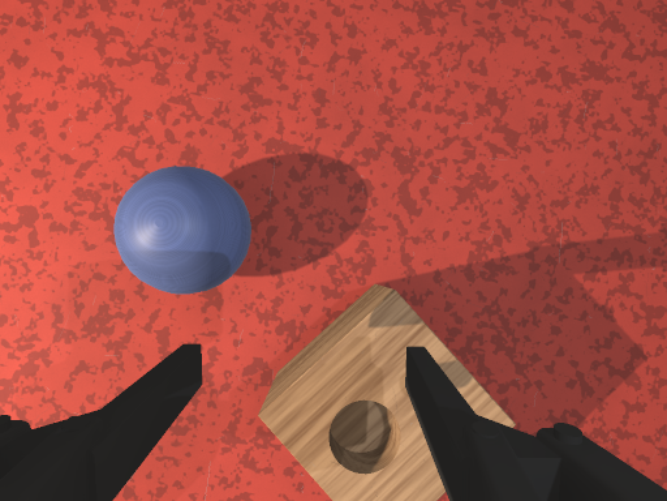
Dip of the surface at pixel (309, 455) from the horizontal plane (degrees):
0
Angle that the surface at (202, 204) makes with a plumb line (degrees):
54
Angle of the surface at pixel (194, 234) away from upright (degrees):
64
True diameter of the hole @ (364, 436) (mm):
31
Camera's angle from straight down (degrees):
3
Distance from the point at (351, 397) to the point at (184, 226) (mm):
105
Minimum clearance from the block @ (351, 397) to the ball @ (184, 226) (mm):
58
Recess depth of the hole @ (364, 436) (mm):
19
